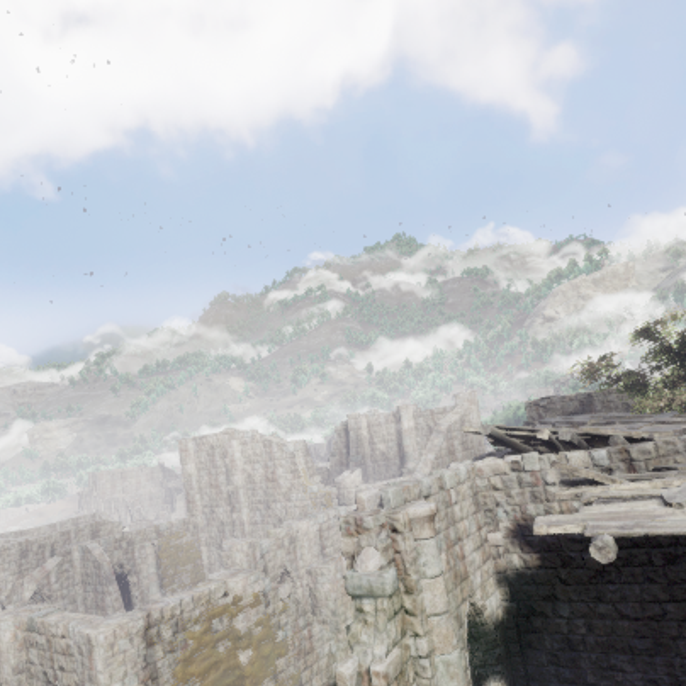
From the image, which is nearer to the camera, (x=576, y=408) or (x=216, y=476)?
(x=576, y=408)

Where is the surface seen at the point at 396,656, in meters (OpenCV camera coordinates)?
(0.87, 5.17, 8.38)

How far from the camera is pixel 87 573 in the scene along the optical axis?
31.4m

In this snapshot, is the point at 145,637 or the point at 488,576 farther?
the point at 145,637

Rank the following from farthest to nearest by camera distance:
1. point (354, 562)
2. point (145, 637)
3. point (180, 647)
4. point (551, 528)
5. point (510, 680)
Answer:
point (180, 647) > point (145, 637) > point (510, 680) > point (354, 562) > point (551, 528)

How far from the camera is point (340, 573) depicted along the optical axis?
21865mm

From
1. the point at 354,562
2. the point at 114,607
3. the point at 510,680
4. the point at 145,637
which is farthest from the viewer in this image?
the point at 114,607

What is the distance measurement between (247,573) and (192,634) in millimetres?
2777

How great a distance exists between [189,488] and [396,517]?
35056mm

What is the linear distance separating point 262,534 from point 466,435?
15.8 m

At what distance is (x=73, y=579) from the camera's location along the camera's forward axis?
31.6 meters

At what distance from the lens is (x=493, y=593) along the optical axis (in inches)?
523

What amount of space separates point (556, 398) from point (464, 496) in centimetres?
2022

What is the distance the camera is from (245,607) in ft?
56.4

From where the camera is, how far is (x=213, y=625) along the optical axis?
1640 cm

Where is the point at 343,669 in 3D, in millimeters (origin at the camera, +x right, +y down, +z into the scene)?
(11, 5233, 8101)

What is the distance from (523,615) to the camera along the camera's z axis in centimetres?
1365

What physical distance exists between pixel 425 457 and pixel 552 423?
12.8 meters

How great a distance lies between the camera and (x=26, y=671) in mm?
15906

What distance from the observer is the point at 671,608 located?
1206cm

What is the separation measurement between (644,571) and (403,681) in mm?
7269

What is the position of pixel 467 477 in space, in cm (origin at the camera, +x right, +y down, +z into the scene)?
(314, 352, 1343)

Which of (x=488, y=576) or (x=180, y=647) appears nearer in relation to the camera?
(x=488, y=576)
